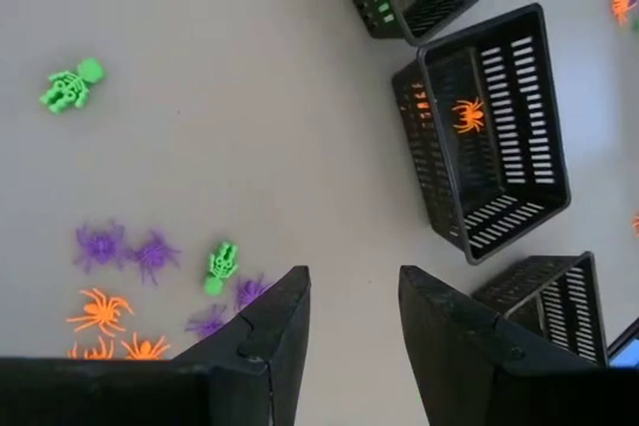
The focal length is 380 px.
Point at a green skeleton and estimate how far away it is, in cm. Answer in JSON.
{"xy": [68, 92], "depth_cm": 20.2}
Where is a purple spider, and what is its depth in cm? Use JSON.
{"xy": [102, 243], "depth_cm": 22.7}
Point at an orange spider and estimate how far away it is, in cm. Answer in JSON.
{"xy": [104, 312], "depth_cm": 23.4}
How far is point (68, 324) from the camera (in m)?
0.227
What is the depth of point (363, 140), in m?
0.284
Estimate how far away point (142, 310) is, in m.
0.242
